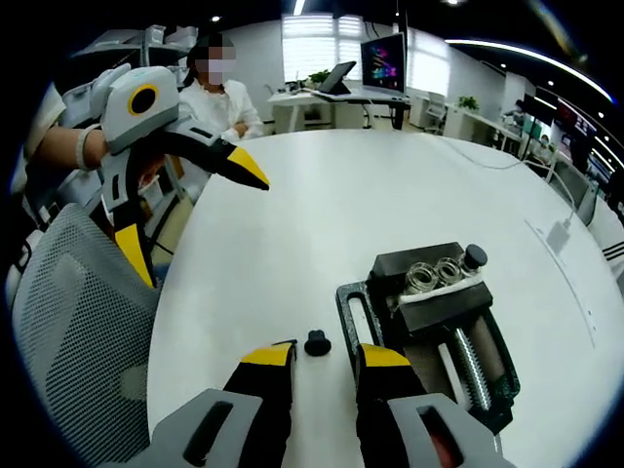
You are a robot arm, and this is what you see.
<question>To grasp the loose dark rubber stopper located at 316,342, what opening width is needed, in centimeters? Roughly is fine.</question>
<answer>2 centimeters</answer>
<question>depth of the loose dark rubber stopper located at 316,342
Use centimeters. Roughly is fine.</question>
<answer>13 centimeters</answer>
